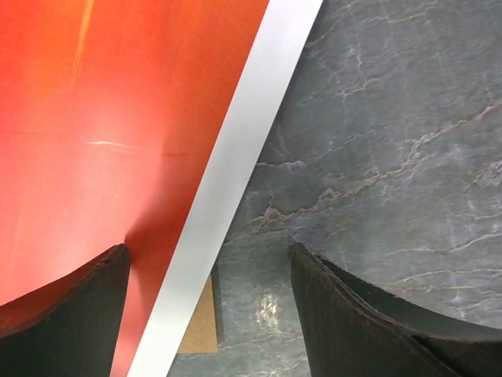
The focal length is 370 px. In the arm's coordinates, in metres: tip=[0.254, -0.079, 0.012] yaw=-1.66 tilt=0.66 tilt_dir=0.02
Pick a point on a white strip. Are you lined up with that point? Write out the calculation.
White strip: pixel (288, 16)
Where the gripper would land, going straight down: (209, 249)
Gap right in the picture ≈ 0.028 m
Gap up in the picture ≈ 0.086 m
Picture right, in the arm's axes = (cos(yaw), sin(yaw)) = (cos(-1.66), sin(-1.66)) = (-0.089, -0.996)
Picture up, in the arm's axes = (-sin(yaw), cos(yaw)) = (0.996, -0.089)
Move = gap right * picture right + gap up * picture up = 0.028 * (-0.089, -0.996) + 0.086 * (0.996, -0.089) = (0.083, -0.036) m
Goal = tip + move = (0.254, -0.079) + (0.083, -0.036) = (0.337, -0.115) m
Distance to move = sqrt(0.083^2 + (-0.036)^2) = 0.090 m
Lined up (within 0.02 m)? 0.090 >= 0.02, so no
